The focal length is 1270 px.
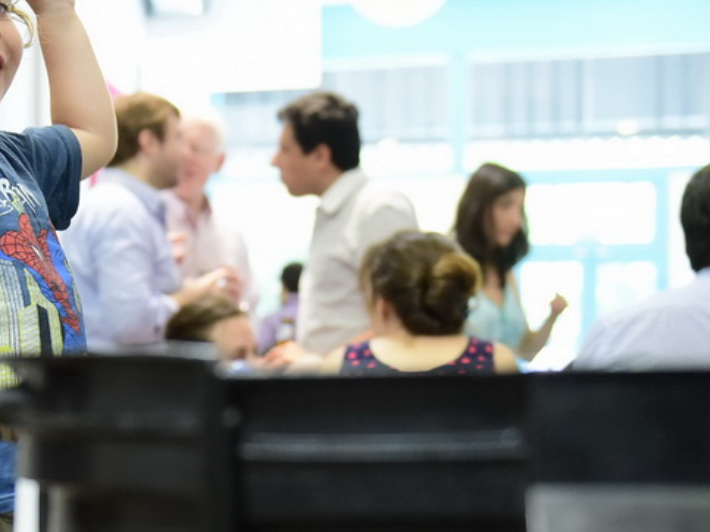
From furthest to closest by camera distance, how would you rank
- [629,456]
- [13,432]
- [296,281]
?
[296,281]
[13,432]
[629,456]

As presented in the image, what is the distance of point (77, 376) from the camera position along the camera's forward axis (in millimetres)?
583

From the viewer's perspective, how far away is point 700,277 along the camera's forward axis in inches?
97.1

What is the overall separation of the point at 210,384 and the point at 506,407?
0.42 ft

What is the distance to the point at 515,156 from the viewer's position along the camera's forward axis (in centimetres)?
980

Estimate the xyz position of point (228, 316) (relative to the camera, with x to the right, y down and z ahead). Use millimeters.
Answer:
(-322, 129, 3225)

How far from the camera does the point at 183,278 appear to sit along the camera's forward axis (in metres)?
4.07

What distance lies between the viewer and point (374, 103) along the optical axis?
9.93 m

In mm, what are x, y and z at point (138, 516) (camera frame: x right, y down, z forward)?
(-100, 116, 582)

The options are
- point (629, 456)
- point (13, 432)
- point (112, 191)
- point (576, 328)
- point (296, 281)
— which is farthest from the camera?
point (576, 328)

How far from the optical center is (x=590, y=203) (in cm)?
962

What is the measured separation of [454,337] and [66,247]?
0.99 meters

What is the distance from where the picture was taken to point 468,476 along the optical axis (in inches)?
21.4

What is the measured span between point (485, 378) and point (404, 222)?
2.70m

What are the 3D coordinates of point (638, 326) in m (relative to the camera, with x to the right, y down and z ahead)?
(0.50, 0.11, 2.28)

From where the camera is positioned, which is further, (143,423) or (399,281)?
(399,281)

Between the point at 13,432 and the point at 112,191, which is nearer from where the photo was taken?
the point at 13,432

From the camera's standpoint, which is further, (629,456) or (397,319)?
(397,319)

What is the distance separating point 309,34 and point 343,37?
0.42 metres

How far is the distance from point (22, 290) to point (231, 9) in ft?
27.7

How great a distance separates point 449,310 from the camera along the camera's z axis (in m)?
2.56

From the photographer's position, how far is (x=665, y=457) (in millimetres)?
522

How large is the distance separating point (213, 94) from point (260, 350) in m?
5.31
